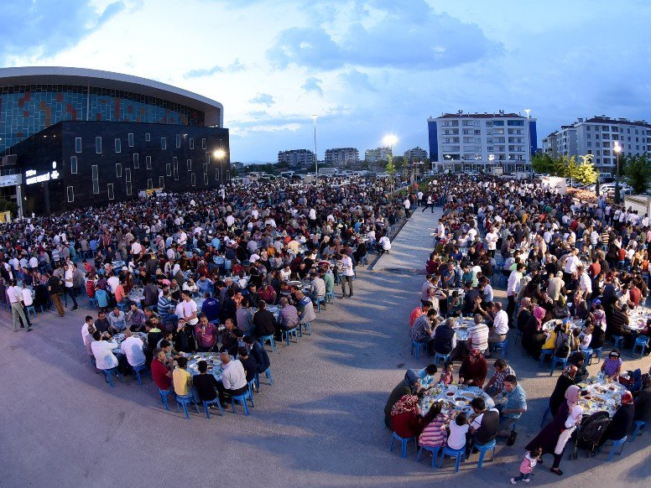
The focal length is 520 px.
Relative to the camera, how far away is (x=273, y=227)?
1880cm

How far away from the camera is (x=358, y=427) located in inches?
299

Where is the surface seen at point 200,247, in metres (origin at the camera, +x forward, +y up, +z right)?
(17.77, -0.13, -4.24)

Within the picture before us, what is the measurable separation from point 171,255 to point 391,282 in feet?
22.1

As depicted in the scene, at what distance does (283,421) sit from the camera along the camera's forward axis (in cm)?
790

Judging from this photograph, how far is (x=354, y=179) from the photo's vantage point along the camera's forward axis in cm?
6014

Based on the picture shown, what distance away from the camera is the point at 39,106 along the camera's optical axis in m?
45.3

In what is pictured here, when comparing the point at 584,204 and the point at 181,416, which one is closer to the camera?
the point at 181,416

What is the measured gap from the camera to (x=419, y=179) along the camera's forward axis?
2478 inches

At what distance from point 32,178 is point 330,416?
38.5m

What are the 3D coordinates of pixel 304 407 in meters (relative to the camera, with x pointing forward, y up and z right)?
(8.24, -2.60, -0.34)

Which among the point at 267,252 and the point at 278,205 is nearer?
the point at 267,252

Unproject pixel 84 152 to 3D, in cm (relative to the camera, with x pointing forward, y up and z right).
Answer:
(3876, 678, -1779)

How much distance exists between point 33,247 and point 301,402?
15091 mm

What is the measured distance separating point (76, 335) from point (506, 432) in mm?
9805

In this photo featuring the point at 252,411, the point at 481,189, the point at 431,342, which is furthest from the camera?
the point at 481,189

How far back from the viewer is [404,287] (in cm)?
1438

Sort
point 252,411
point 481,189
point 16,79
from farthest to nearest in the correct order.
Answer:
1. point 16,79
2. point 481,189
3. point 252,411

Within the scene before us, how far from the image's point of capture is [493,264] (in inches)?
556

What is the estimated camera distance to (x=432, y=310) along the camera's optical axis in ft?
31.3

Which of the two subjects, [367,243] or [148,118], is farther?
[148,118]

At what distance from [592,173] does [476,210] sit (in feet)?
102

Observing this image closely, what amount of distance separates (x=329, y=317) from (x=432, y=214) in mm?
17065
